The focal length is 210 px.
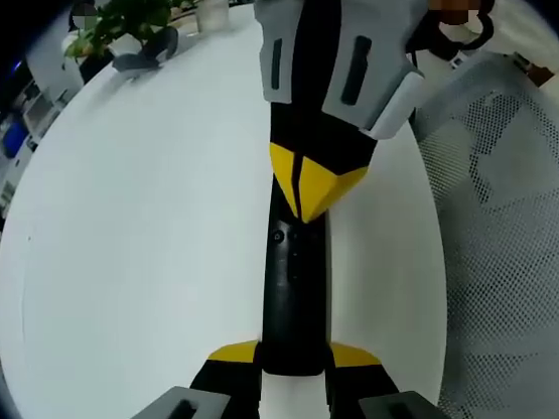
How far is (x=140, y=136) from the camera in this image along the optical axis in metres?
0.221

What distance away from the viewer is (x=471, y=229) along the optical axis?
13.7cm

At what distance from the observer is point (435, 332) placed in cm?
10.7

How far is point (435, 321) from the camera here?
11.1 centimetres

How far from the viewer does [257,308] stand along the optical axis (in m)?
0.128

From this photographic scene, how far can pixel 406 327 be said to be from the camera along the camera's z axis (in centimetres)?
11.3

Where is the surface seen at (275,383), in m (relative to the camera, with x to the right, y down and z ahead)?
(-0.005, 0.110, 0.104)

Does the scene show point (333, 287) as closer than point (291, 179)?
No

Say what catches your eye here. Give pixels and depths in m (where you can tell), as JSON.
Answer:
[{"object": "mesh chair", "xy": [527, 261]}, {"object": "white table", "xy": [143, 261], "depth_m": 0.147}]

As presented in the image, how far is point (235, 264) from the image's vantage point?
0.468ft

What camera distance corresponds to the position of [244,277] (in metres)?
0.138

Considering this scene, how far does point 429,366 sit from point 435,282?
67 millimetres

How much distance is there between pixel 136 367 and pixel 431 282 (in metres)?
0.246

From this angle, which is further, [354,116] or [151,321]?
[151,321]

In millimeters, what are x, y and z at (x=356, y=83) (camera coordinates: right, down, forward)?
(26, -47, 64)

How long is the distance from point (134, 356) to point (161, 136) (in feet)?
0.739

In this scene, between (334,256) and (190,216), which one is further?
(190,216)
